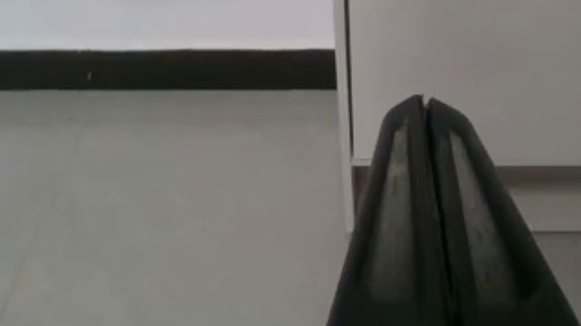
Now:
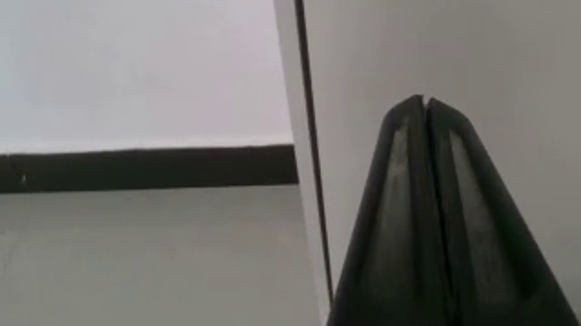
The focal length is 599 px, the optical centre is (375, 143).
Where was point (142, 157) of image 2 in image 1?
[193, 56]
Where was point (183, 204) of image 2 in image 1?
[225, 101]
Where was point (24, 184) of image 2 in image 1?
[91, 80]
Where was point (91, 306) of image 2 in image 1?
[150, 174]
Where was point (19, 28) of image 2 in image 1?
out of view
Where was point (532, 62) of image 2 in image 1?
out of view
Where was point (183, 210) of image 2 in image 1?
[225, 105]
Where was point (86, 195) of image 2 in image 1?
[142, 92]
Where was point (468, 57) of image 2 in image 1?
out of view
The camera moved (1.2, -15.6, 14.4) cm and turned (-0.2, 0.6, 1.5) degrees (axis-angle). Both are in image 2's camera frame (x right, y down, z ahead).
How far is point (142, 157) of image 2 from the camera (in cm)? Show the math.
Match in image 1: (193, 56)
Lens distortion: small
Corrected for the turn = (193, 56) rotated by (0.2, -0.6, -1.5) degrees = (184, 58)
Shift in y = 58 - 157 = -99 px
Pixels from centre = 58 - 143 = -85 px
Depth = (focal length * move down - pixels from centre * move ahead) / shift = (599 * (-15.6) - (-85) * 14.4) / (-99) = (-9344.4 - (-1224)) / (-99) = -8120.4 / (-99) = 82.0 cm
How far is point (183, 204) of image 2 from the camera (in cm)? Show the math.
Match in image 1: (225, 101)
Lens distortion: small
Corrected for the turn = (225, 101) rotated by (0.2, -0.6, -1.5) degrees = (217, 103)
Shift in y = 103 - 204 = -101 px
Pixels from centre = 103 - 143 = -40 px
Depth = (focal length * move down - pixels from centre * move ahead) / shift = (599 * (-15.6) - (-40) * 14.4) / (-101) = (-9344.4 - (-576)) / (-101) = -8768.4 / (-101) = 86.8 cm
